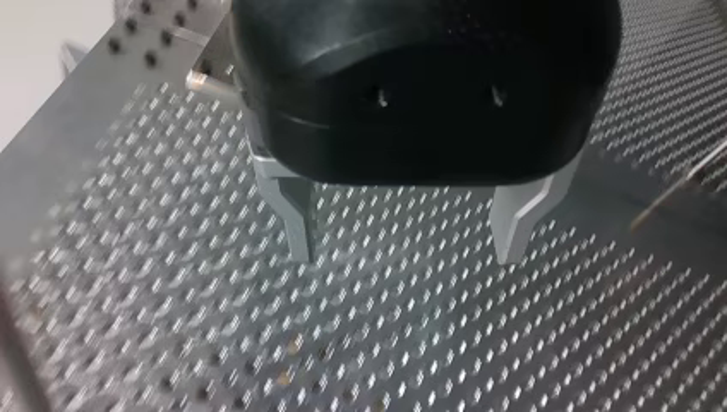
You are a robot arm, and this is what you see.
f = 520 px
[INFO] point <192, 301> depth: 31.5 cm
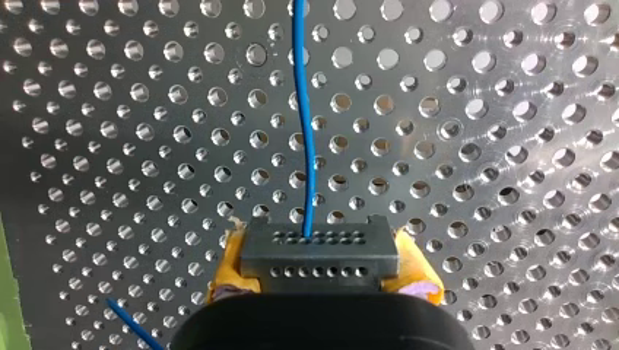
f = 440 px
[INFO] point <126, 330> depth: 28.5 cm
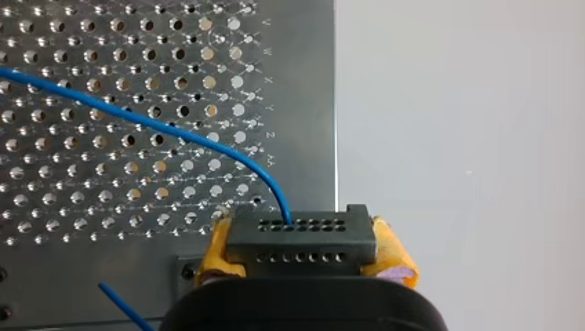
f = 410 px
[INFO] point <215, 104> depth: 30.4 cm
